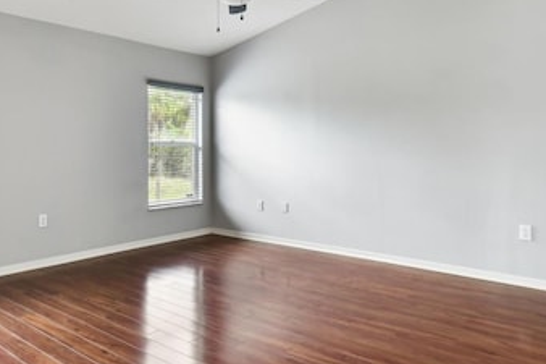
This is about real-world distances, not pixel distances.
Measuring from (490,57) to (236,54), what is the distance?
3032 mm

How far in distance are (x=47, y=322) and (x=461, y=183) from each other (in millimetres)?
3764

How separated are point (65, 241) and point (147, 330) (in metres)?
2.17

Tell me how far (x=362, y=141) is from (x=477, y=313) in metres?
2.12

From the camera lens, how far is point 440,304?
3.74 meters

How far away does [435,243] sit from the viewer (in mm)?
4715

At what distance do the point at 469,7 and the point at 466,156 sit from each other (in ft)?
4.59

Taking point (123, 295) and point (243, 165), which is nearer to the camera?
point (123, 295)

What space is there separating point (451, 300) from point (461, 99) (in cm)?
188

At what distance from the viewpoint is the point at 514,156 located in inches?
169

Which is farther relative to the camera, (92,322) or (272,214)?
(272,214)

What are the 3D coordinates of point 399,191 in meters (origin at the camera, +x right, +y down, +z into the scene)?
(1.28, 0.09, 4.88)

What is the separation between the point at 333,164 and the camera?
531cm

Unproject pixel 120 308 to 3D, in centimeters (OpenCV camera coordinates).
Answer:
(-117, 95, 342)

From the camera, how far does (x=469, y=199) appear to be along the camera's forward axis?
4513mm

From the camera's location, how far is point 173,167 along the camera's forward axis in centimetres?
592

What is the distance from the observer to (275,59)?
18.6 feet

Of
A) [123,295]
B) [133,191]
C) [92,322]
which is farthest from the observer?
[133,191]

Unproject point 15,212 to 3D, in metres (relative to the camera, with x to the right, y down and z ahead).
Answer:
(-2.51, 0.29, 4.23)

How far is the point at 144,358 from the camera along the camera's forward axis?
2635 millimetres

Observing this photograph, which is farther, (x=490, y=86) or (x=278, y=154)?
(x=278, y=154)

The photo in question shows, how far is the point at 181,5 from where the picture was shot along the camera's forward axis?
4549mm

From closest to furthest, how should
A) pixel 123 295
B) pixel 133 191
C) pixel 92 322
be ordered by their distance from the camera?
pixel 92 322 < pixel 123 295 < pixel 133 191
